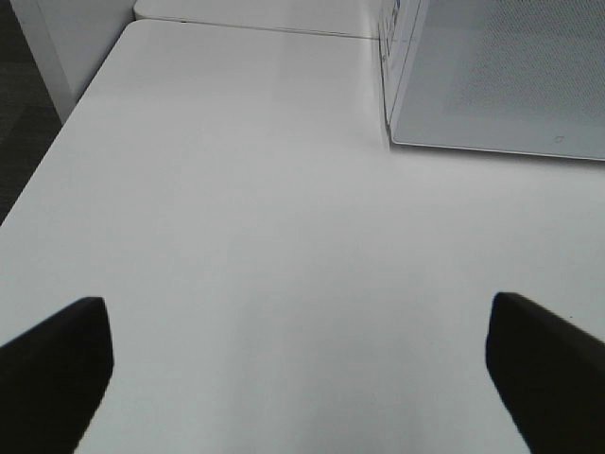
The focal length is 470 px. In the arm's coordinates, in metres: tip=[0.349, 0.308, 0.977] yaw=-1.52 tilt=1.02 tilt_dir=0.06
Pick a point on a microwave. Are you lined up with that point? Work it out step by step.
Microwave: pixel (502, 77)
Where the gripper would land if lowered straight down: below the picture
Error right in the picture ~ 0.193 m
Error up in the picture ~ 0.319 m
Picture right, in the arm's axes = (cos(yaw), sin(yaw)) = (cos(-1.52), sin(-1.52)) = (0.051, -0.999)
Picture up, in the arm's axes = (-sin(yaw), cos(yaw)) = (0.999, 0.051)
Move = error right * picture right + error up * picture up = 0.193 * (0.051, -0.999) + 0.319 * (0.999, 0.051) = (0.329, -0.177) m
New position = tip + move = (0.349, 0.308) + (0.329, -0.177) = (0.678, 0.131) m
Distance to move = sqrt(0.329**2 + (-0.177)**2) = 0.374 m
Lined up (within 0.02 m)? 0.374 >= 0.02, so no
